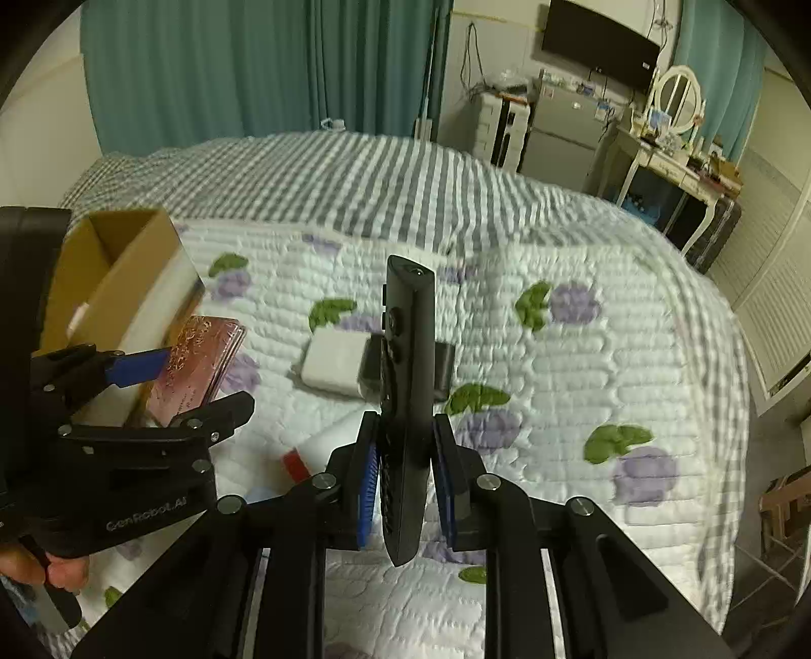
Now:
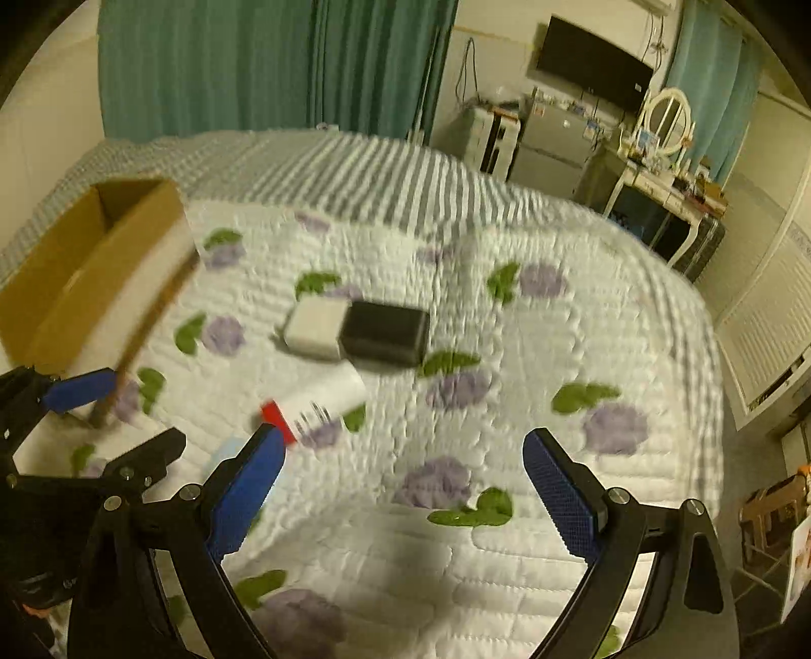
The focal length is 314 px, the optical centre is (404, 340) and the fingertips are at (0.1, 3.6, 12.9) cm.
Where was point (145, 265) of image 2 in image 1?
[149, 299]
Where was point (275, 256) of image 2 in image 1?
[284, 282]
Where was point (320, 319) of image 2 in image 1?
[338, 357]
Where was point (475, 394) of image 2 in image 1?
[505, 436]
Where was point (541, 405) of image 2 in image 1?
[573, 451]
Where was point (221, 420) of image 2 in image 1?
[243, 469]
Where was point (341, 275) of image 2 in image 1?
[357, 300]
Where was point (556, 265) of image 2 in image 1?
[588, 285]
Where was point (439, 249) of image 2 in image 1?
[461, 265]
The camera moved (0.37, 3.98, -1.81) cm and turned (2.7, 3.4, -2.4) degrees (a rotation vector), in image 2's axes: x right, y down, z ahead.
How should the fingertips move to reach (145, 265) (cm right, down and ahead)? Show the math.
In image 1: (149, 299)
Lens distortion: too large to triangulate
Depth ≈ 20.1 cm
Right of the camera ≈ -23.0 cm
Down from the camera ≈ -6.7 cm
From the fingertips = (right, down, depth) - fingertips = (-23.0, -6.7, 20.1) - (0.1, 3.6, 12.9) = (-23.1, -10.3, 7.2) cm
Between the fingers? no
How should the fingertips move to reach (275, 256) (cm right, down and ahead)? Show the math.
In image 1: (284, 282)
Lens distortion: too large to triangulate
Depth ≈ 29.3 cm
Right of the camera ≈ -13.2 cm
Down from the camera ≈ -8.6 cm
From the fingertips = (right, down, depth) - fingertips = (-13.2, -8.6, 29.3) - (0.1, 3.6, 12.9) = (-13.3, -12.2, 16.4) cm
Between the fingers? no
